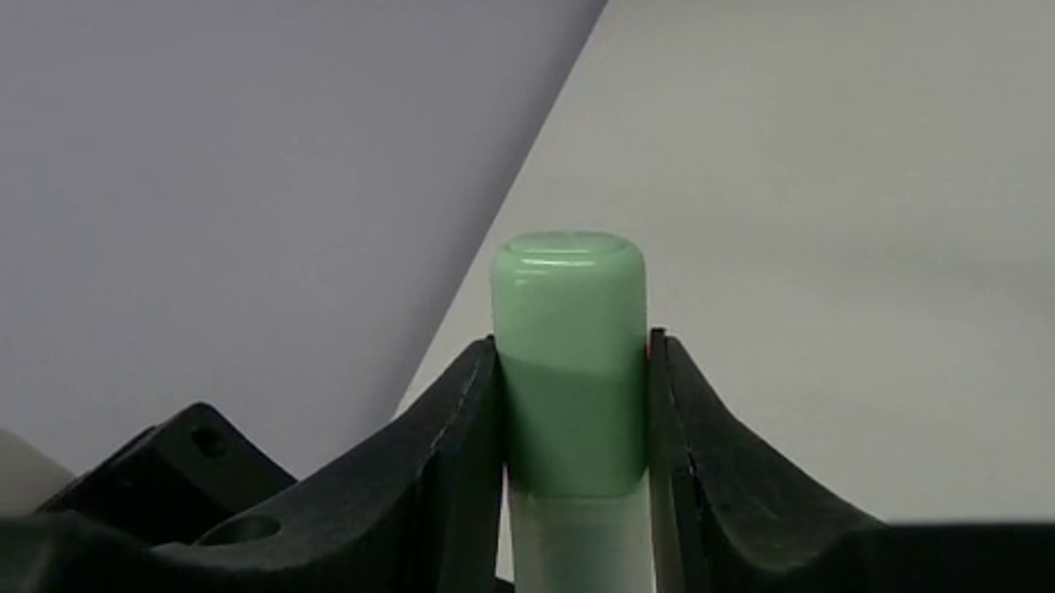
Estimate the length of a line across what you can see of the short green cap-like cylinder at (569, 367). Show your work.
Actual size ~ 4.2 cm
Edge pixels: (569, 233), (569, 497)
Apparent size = 497 - 233 = 264 px
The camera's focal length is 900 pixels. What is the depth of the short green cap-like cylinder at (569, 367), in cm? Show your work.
Depth = focal length * actual size / apparent size = 900 * 4.2 / 264 = 14.3 cm
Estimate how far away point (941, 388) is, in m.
0.338
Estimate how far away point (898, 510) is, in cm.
32.8
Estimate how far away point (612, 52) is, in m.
0.658
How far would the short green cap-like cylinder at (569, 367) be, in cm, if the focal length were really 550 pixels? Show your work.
Depth = focal length * actual size / apparent size = 550 * 4.2 / 264 = 8.8 cm
